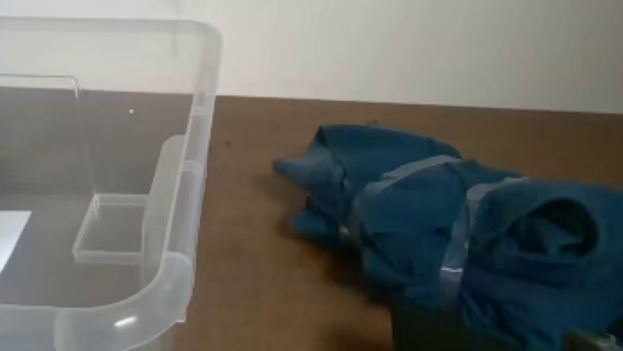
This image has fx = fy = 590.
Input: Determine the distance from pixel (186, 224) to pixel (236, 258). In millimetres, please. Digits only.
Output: 209
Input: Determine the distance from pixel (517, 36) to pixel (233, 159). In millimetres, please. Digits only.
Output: 323
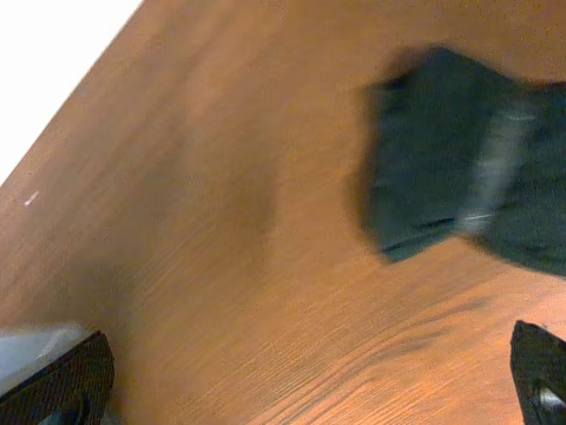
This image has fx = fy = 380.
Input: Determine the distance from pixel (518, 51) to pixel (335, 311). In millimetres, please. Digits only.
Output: 229
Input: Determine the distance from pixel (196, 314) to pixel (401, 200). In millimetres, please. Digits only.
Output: 210
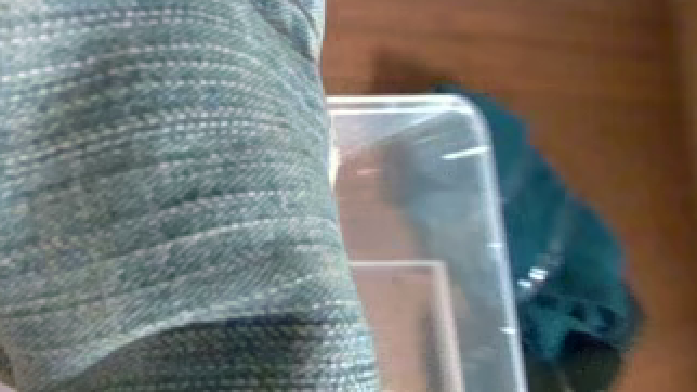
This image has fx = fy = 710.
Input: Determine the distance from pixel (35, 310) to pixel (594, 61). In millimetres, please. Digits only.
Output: 797
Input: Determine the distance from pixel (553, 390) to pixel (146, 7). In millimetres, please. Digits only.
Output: 556
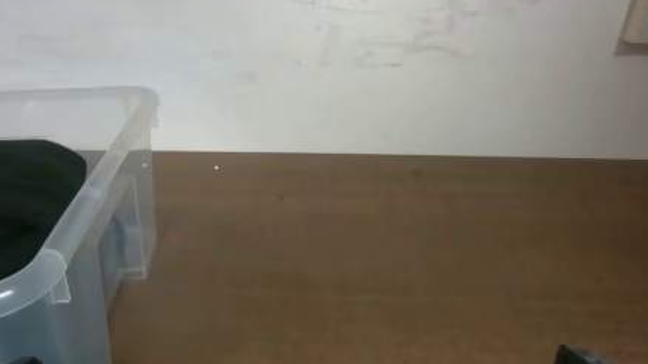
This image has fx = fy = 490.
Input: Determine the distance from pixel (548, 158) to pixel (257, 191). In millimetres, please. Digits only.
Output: 375
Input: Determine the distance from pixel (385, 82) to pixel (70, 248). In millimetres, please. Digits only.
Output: 462
